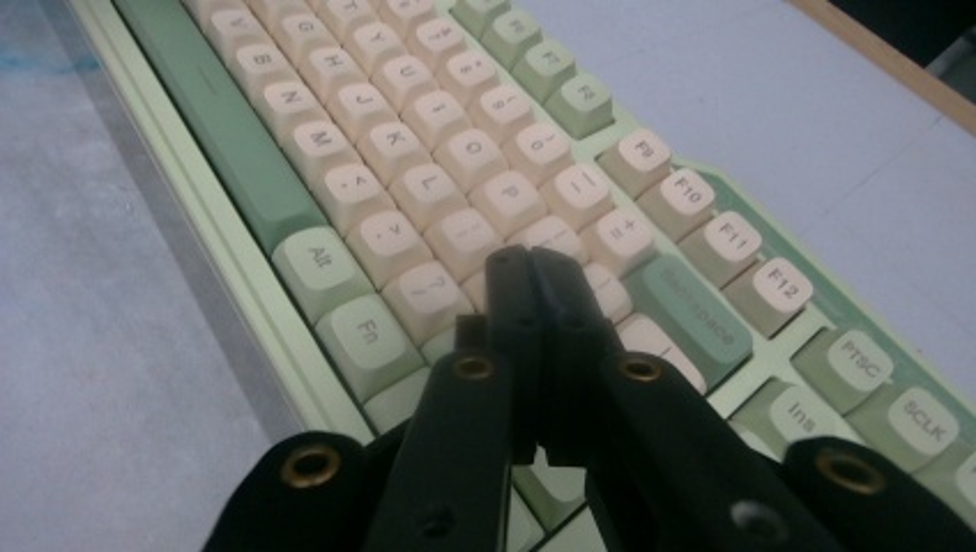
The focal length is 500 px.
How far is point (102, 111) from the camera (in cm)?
16.7
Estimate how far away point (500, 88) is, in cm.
16.2
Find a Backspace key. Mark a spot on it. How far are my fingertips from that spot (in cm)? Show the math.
Where the fingertips would meet: pixel (526, 314), depth ≈ 11.2 cm
Backspace key: pixel (696, 318), depth ≈ 13.2 cm
Forward = object depth - fingertip depth = 13.2 - 11.2 = 2.0 cm
Right of the fingertips ≈ 4.7 cm
Down from the fingertips ≈ 0.3 cm
Total distance = sqrt(forward^2 + right^2 + down^2) = sqrt(2.0^2 + 4.7^2 + 0.3^2) = 5.1 cm
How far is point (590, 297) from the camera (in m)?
0.09
